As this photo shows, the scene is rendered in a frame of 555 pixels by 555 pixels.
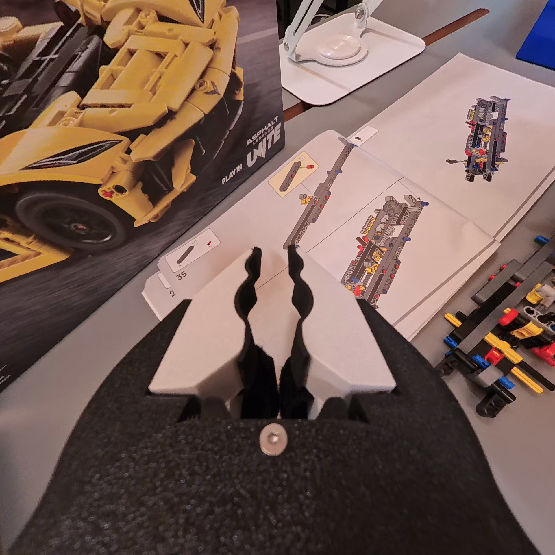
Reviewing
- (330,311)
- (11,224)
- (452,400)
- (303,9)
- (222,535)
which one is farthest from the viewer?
(303,9)

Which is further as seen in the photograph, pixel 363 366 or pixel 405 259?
pixel 405 259

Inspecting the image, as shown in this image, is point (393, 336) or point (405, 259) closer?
point (393, 336)

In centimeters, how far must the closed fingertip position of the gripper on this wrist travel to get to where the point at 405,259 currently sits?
12.5

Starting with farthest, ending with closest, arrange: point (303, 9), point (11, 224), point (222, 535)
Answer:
1. point (303, 9)
2. point (11, 224)
3. point (222, 535)

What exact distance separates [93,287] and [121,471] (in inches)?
7.90

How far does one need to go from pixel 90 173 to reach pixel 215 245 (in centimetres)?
10.7

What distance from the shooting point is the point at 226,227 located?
0.24 m

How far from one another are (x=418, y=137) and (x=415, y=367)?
30.4cm

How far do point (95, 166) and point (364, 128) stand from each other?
0.28 meters

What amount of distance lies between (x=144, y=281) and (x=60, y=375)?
9.9 cm

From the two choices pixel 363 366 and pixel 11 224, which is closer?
pixel 363 366

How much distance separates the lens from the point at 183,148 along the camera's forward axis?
188 millimetres

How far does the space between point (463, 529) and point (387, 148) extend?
311 mm

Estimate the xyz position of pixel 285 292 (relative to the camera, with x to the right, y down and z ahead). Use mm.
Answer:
(7, 13, 208)

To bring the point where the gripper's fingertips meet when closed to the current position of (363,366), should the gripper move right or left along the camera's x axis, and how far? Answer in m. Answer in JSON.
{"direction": "right", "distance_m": 0.026}

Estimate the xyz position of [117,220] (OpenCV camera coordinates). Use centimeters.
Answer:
(-12.4, -4.4, 18.0)

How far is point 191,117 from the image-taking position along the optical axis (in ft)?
0.58

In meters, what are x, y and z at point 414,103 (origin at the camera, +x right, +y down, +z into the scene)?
(0.175, -0.221, 0.296)

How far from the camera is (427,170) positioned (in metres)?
0.25

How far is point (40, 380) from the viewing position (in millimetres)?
194

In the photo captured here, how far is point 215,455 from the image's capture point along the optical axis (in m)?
0.05

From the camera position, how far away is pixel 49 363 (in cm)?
19.9

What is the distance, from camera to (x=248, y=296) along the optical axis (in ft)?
0.34

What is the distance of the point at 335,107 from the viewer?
310mm

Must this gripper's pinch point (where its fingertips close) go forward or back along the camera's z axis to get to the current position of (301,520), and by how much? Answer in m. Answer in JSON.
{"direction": "back", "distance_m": 0.113}

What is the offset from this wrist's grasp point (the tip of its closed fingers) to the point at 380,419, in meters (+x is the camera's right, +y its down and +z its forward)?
(0.025, 0.049, -0.096)
